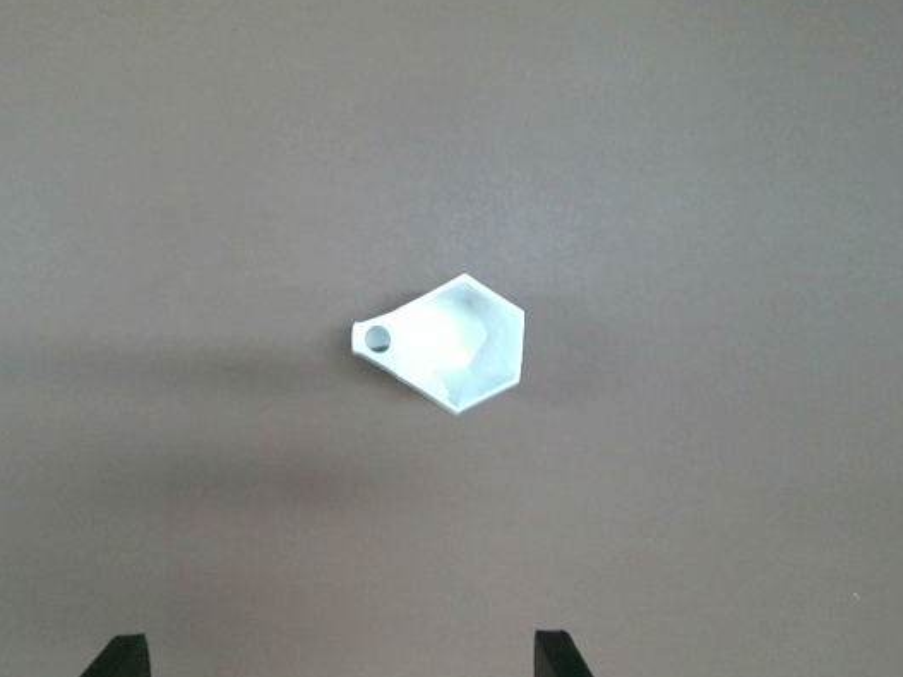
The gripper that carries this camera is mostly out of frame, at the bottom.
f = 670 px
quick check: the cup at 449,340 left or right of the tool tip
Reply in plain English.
To grasp the cup at 449,340, the jaws have to slide right.
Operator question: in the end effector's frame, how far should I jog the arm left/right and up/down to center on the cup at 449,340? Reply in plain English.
The sideways and vertical offset from the gripper's axis to the cup at 449,340 is 6.1 centimetres to the right and 6.8 centimetres up.
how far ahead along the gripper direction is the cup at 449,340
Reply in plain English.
Counting only the direction the gripper points, the cup at 449,340 is ahead of the jaw tips by 34.2 centimetres.
